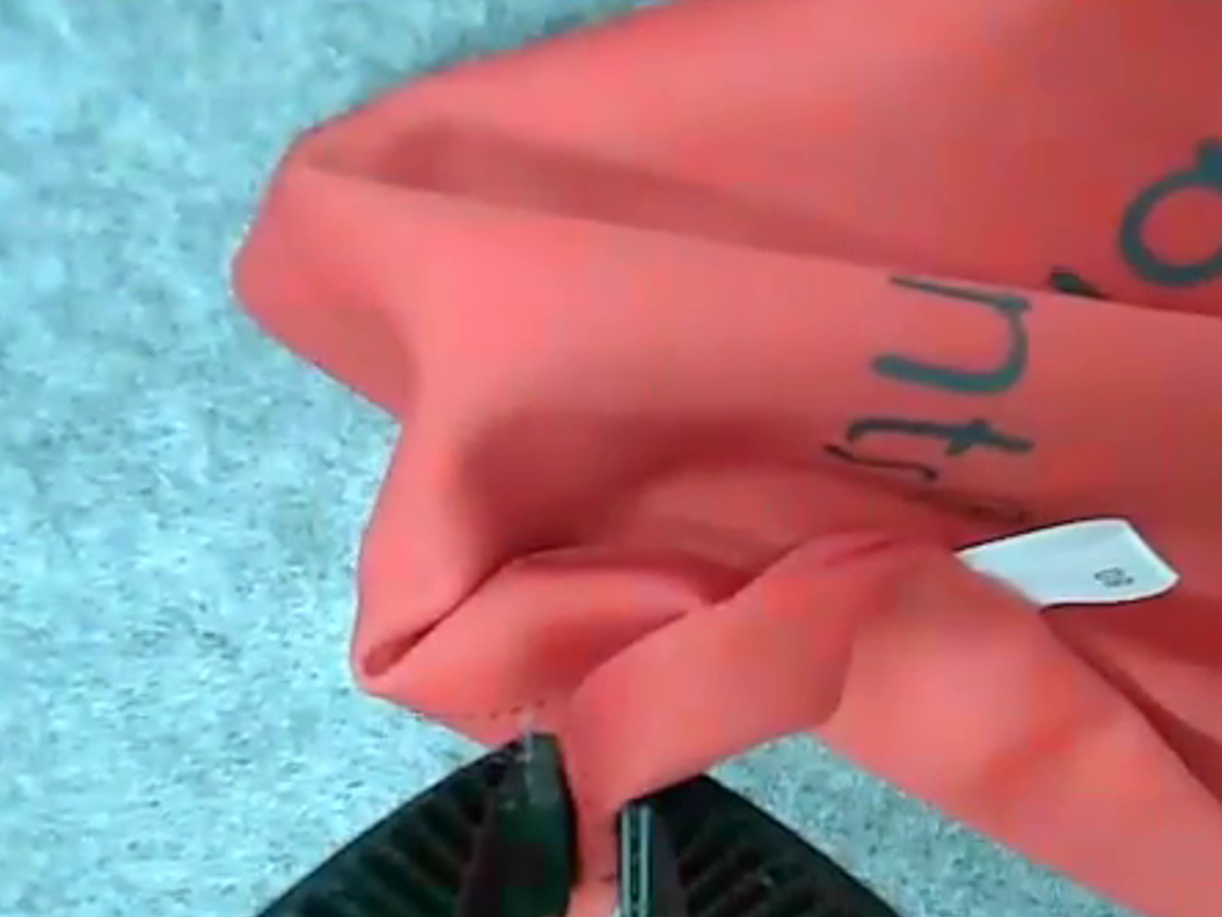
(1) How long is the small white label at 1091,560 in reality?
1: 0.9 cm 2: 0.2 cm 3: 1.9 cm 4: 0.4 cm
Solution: 3
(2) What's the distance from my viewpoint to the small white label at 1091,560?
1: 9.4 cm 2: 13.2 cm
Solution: 2
